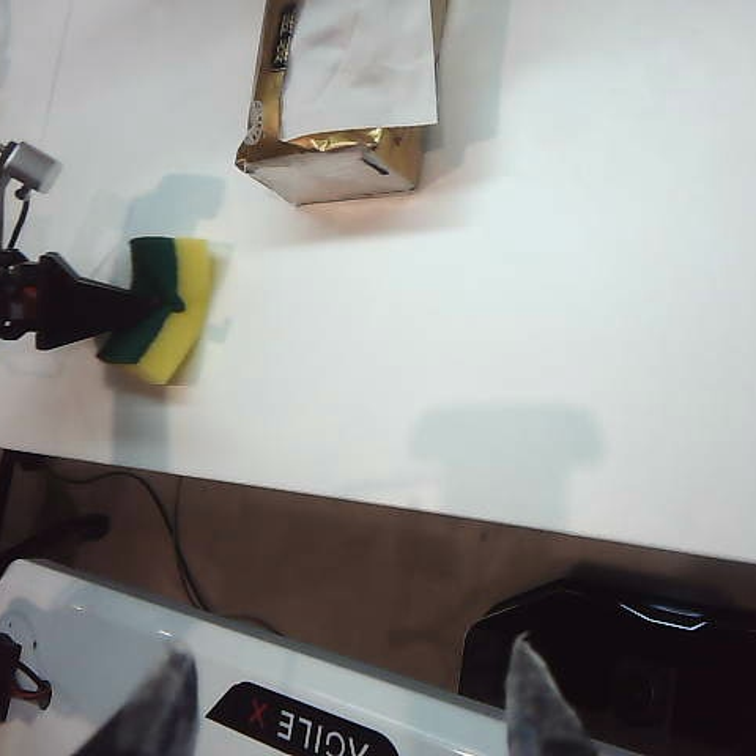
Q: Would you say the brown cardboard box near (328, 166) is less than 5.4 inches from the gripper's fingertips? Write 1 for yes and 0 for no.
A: 0
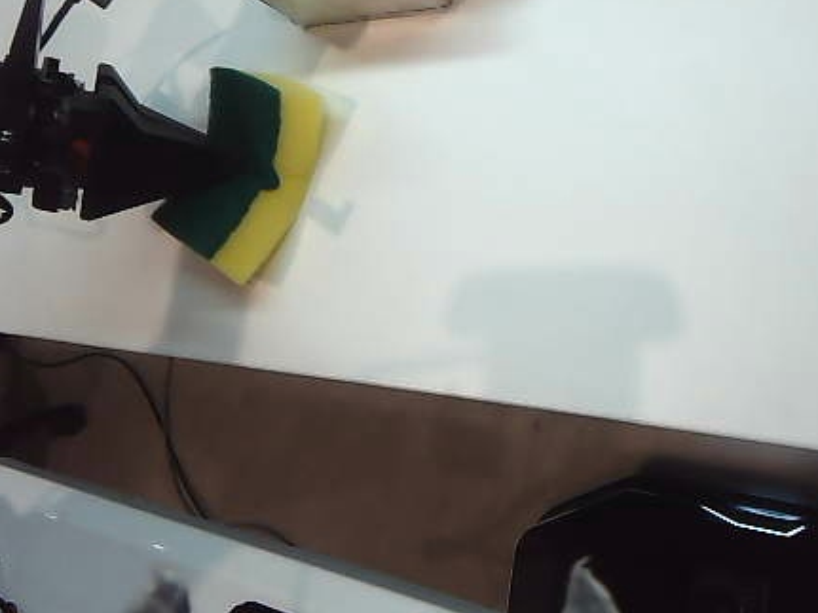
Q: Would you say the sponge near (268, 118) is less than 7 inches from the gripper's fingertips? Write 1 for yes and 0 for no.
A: 0
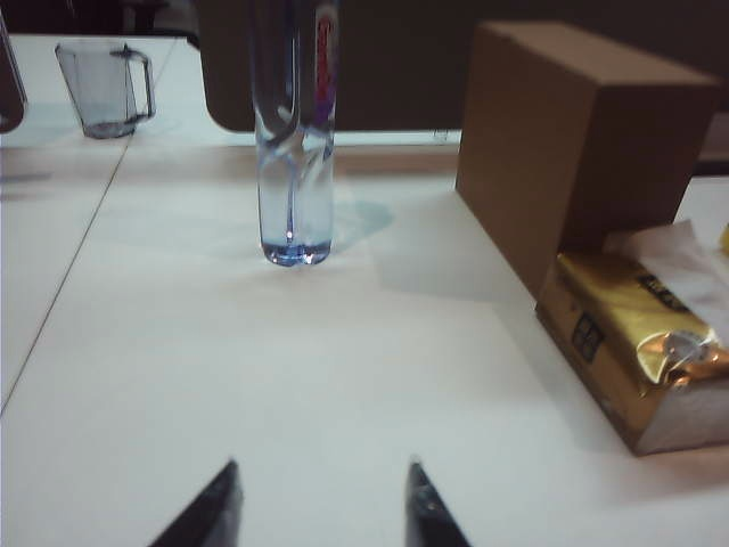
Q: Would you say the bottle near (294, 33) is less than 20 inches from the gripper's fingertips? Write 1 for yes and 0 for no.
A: 1
